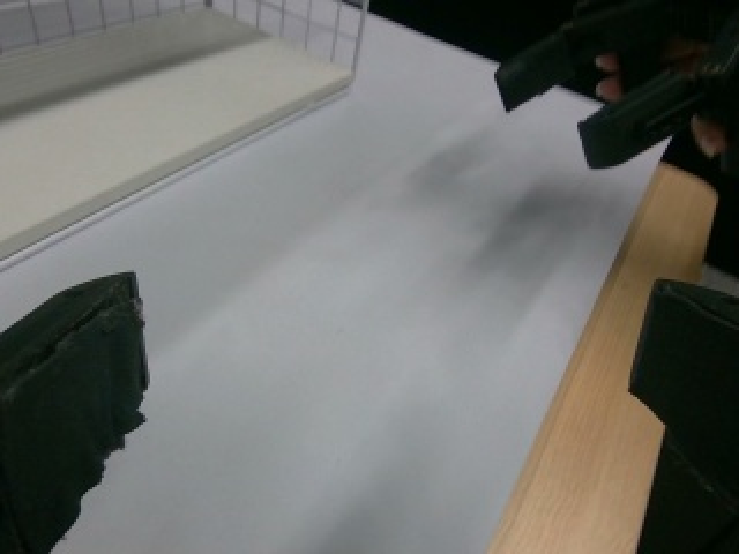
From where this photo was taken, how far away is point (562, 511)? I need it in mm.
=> Point (562, 511) is at a depth of 207 mm.
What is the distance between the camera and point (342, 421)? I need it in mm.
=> The range from the camera to point (342, 421) is 193 mm.
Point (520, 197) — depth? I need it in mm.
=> The distance between the lens and point (520, 197) is 334 mm.
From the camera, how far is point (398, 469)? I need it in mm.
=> Point (398, 469) sits 184 mm from the camera.
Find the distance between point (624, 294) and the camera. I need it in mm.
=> The depth of point (624, 294) is 313 mm.
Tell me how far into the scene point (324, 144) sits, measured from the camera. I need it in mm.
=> From where the picture was taken, point (324, 144) is about 332 mm away.
